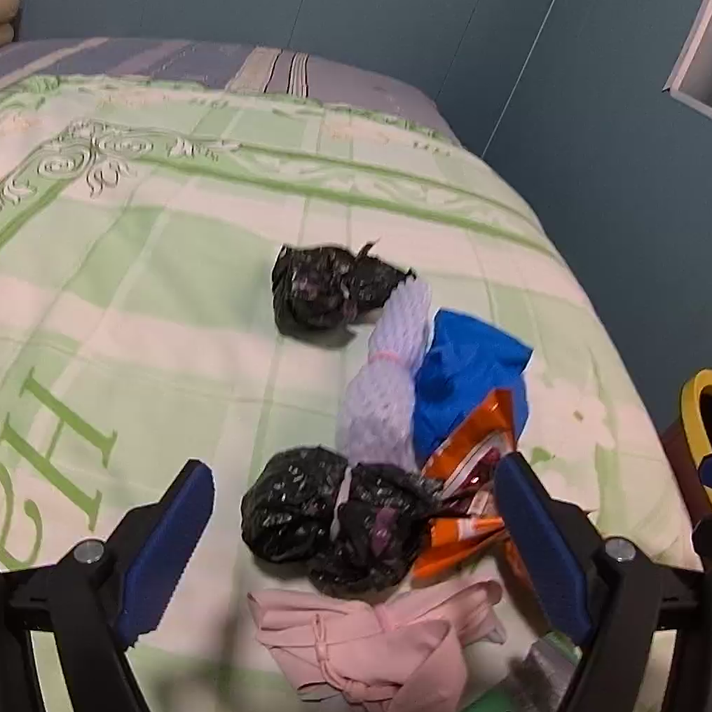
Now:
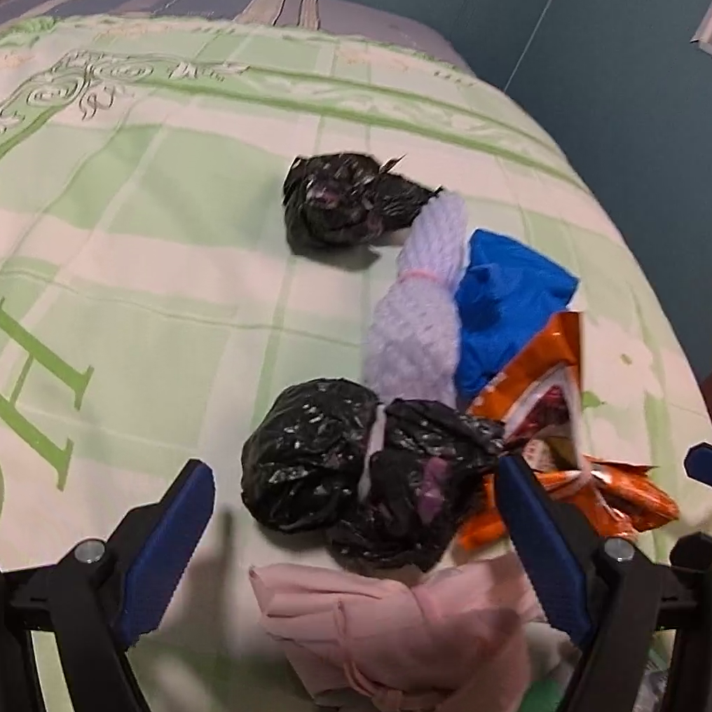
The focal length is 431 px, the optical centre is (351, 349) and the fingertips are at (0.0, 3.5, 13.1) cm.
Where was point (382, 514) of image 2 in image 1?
[348, 549]
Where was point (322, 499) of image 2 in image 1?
[302, 537]
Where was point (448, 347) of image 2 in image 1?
[402, 421]
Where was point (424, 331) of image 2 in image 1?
[382, 409]
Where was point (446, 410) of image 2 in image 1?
[397, 471]
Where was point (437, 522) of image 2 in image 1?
[386, 554]
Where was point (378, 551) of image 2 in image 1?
[345, 577]
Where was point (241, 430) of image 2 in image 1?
[240, 486]
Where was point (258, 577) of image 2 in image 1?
[254, 599]
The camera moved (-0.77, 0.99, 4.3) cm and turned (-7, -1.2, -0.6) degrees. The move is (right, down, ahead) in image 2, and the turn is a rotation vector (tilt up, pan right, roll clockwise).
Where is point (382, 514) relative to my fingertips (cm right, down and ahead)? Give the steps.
Match in image 1: (348, 549)
Lens distortion: too large to triangulate
Estimated depth ≈ 11.8 cm
Right of the camera ≈ 0.9 cm
Down from the camera ≈ 4.8 cm
From the fingertips = (right, down, depth) - fingertips = (0.9, 4.8, 11.8) - (0.0, 3.5, 13.1) = (0.9, 1.3, -1.3) cm
Would closing now pinch that exact spot? yes
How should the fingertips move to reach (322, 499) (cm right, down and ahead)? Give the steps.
Match in image 1: (302, 537)
Lens distortion: too large to triangulate
Estimated depth ≈ 12.1 cm
Right of the camera ≈ -0.9 cm
Down from the camera ≈ 4.4 cm
From the fingertips = (right, down, depth) - fingertips = (-0.9, 4.4, 12.1) - (0.0, 3.5, 13.1) = (-0.9, 0.9, -1.0) cm
Would closing now pinch that exact spot? yes
